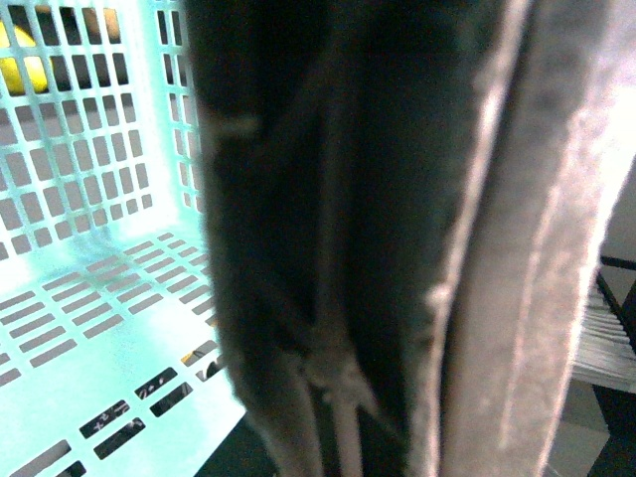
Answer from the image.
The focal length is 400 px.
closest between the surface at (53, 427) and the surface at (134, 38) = the surface at (53, 427)
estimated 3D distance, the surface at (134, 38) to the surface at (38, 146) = 10 cm
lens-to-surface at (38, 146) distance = 24 cm
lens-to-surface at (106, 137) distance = 27 cm
